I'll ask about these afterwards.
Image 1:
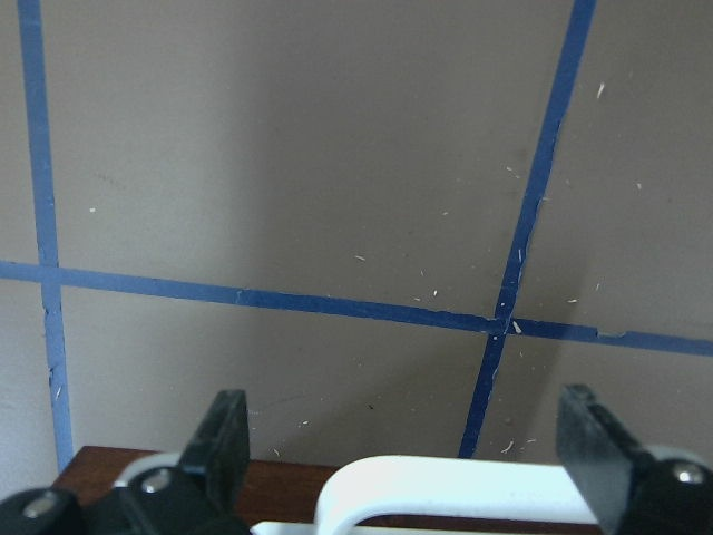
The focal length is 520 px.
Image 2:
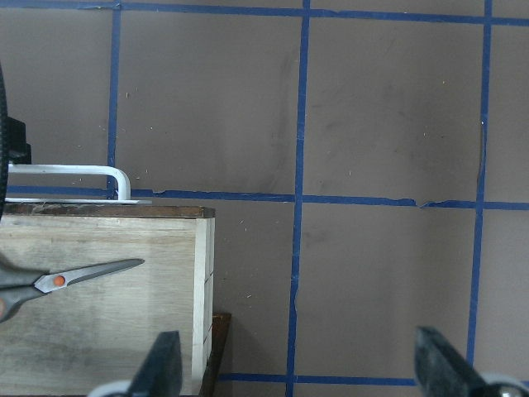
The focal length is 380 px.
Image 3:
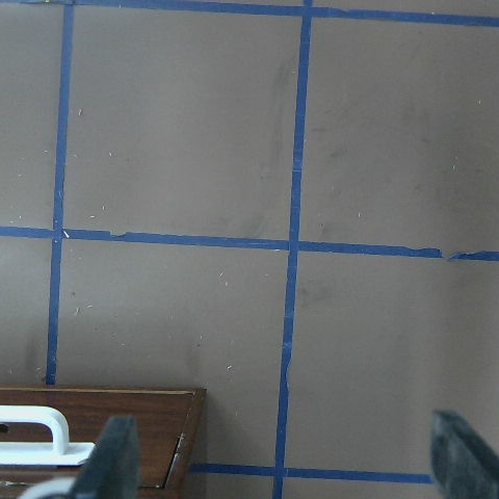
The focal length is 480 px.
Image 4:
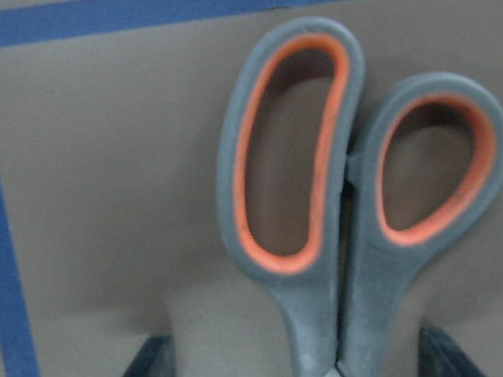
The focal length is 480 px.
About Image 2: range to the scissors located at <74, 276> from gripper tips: 29 centimetres
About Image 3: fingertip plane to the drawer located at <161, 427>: 24 centimetres
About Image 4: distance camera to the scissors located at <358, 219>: 13 centimetres
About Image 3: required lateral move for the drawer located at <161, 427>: left
